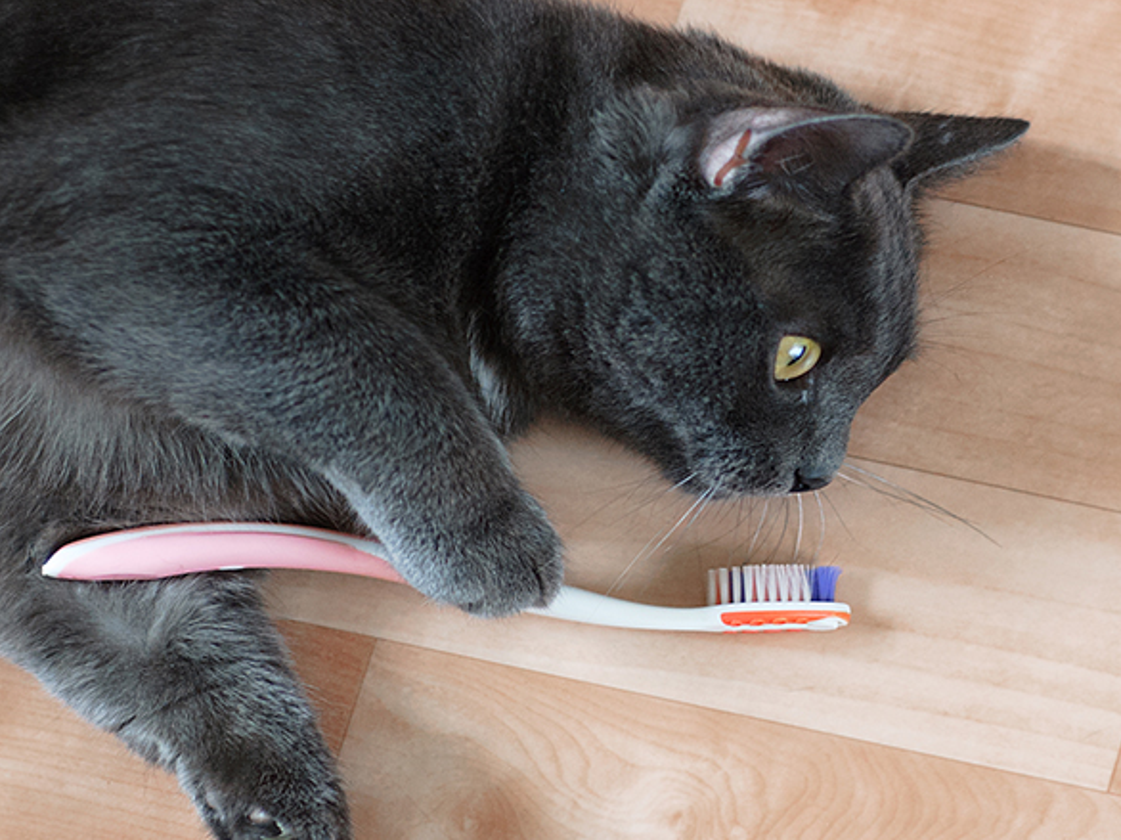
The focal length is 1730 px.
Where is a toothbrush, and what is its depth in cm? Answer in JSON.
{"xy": [366, 555], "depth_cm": 40.8}
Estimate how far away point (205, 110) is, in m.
0.361
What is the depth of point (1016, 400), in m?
0.446
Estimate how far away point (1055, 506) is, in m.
0.441
